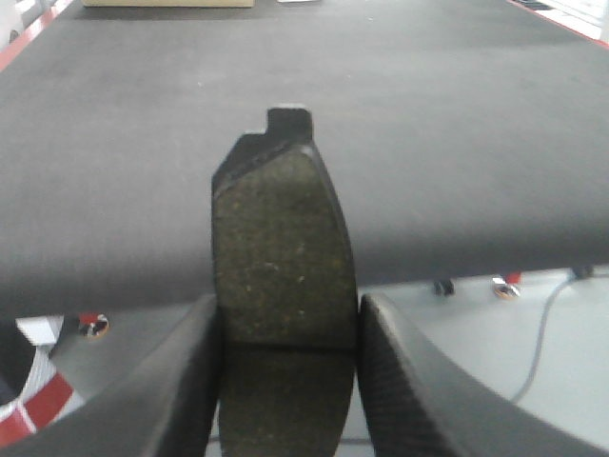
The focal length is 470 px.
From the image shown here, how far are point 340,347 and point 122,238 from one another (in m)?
0.443

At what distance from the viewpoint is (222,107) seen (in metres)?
0.765

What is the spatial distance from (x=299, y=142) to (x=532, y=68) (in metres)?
0.980

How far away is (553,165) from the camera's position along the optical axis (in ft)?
2.065

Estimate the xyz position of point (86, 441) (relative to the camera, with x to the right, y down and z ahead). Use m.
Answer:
(-0.027, 0.030, 0.062)

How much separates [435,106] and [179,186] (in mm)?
447

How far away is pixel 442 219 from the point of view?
543mm

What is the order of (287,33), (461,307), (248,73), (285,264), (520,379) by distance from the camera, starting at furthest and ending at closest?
(461,307), (520,379), (287,33), (248,73), (285,264)

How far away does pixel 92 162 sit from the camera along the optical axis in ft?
2.038

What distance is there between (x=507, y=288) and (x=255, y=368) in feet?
5.346

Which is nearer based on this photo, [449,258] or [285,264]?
[285,264]

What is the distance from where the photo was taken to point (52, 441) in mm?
62

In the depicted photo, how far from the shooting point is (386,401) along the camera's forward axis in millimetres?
89

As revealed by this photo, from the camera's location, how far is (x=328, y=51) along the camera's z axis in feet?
3.263

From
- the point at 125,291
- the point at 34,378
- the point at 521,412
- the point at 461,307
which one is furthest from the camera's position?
the point at 461,307

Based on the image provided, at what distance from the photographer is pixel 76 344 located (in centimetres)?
140.7

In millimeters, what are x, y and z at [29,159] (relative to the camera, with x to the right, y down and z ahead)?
(-347, -65, 627)

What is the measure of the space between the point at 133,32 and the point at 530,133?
861 millimetres

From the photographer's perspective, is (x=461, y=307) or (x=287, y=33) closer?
(x=287, y=33)

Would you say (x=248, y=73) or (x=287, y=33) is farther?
(x=287, y=33)

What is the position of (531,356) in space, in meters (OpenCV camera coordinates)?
(0.701, 0.435, 1.390)

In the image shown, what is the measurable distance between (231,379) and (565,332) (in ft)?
5.373

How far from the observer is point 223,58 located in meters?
0.953
